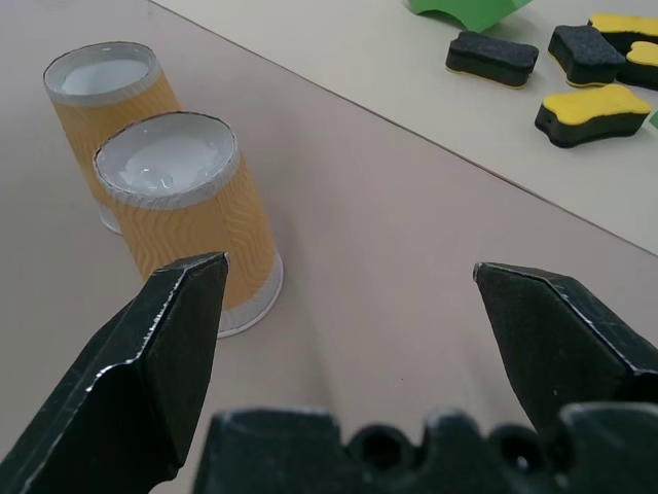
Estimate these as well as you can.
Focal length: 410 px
1. What's the depth of the point at (115, 336) in this frame in centimeters?
6.1 centimeters
2. What's the distance to the point at (588, 138) from the camera position in centimeters?
27.5 centimeters
3. Give an estimate of the distance between the point at (172, 406) and the point at (115, 336). Answer in centimeters.
1.5 centimeters
4. How far into the scene is the point at (278, 380), counting from the camera in centimeters?
18.6 centimeters
5. What is the direct line distance between the point at (588, 138) and the point at (278, 380) in centimeters?
26.0 centimeters
6. Q: distance between the point at (434, 206) and the point at (342, 242) in centimeters?
6.4 centimeters
7. Which is the closer of the two, the point at (342, 242) or the point at (117, 103)?
the point at (117, 103)
